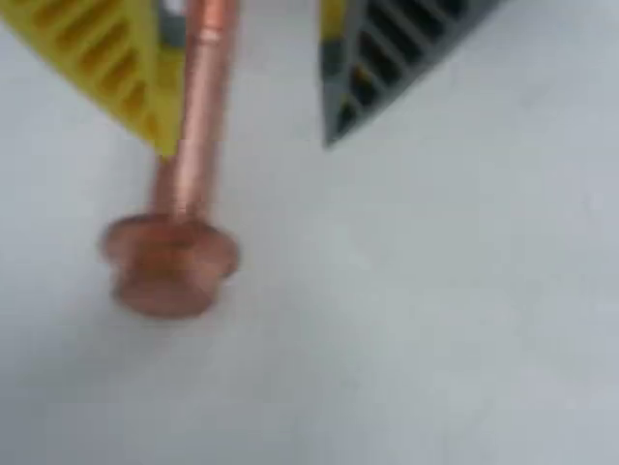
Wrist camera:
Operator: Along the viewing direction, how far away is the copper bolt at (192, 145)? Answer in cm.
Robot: 14.1 centimetres
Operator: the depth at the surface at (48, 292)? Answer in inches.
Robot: 6.6 inches
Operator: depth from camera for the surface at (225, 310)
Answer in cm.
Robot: 17.2 centimetres
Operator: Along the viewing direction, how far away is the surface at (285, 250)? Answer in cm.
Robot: 16.6 centimetres
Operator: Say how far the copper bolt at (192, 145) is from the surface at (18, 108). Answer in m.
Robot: 0.063 metres
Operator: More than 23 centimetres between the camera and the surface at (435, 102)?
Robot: No
